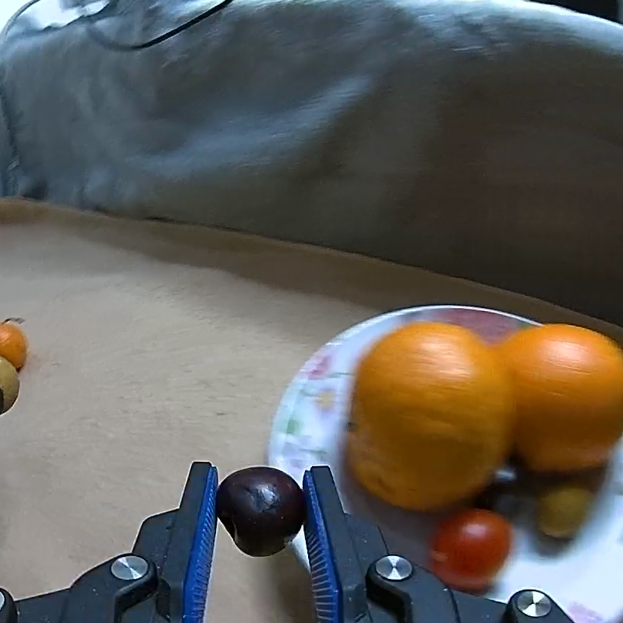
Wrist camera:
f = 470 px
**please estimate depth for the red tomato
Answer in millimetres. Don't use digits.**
One hundred forty-five millimetres

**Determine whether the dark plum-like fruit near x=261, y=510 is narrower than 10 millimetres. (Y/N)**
N

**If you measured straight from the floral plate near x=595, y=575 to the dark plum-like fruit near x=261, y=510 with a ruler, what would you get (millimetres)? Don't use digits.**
One hundred thirty-nine millimetres

